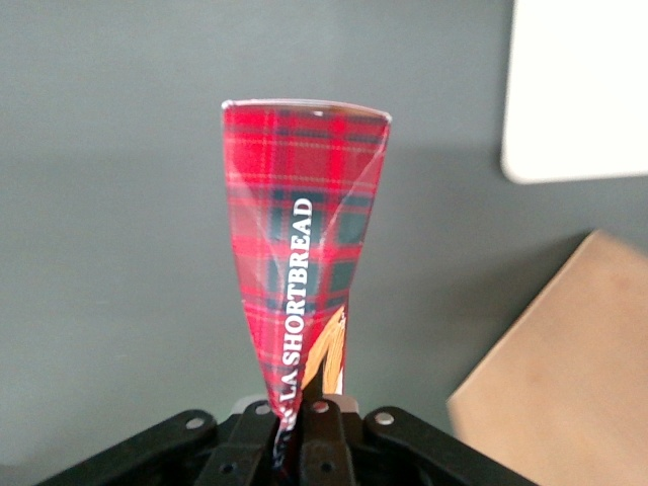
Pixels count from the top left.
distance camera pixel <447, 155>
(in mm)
502mm
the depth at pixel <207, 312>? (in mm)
632mm
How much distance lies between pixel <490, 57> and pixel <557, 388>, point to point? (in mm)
401mm
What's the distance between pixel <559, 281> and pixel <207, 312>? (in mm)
527mm
